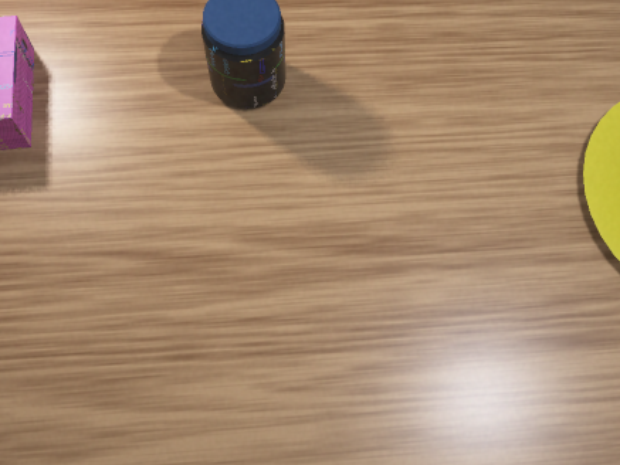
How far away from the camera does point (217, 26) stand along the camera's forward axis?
69.7 cm

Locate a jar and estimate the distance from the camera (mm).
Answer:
[244, 46], 691 mm

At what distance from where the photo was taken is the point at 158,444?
668mm

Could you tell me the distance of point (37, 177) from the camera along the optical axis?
2.488ft

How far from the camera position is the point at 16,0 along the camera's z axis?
836mm

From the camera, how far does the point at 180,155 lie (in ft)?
2.526
